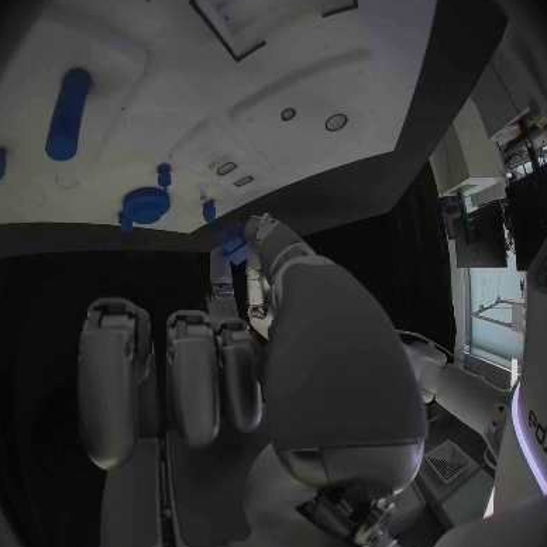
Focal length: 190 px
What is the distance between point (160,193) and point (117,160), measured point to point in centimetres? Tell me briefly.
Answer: Point (160,193) and point (117,160) sit about 7.4 cm from each other.
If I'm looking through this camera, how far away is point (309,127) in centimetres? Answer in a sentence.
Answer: As far as I can tell, point (309,127) is 16.7 cm from the camera.
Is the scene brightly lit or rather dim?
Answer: Rather dim
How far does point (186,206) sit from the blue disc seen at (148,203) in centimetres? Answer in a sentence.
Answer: Going straight from the blue disc seen at (148,203) to point (186,206) covers 7.8 cm.
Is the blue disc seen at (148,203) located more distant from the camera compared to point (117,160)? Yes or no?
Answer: Yes
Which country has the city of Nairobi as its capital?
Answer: Nairobi is the capital of Kenya.
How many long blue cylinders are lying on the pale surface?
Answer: Just one
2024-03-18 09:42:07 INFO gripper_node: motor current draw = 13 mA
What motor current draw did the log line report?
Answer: 13 mA
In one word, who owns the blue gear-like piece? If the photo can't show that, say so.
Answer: Unknown
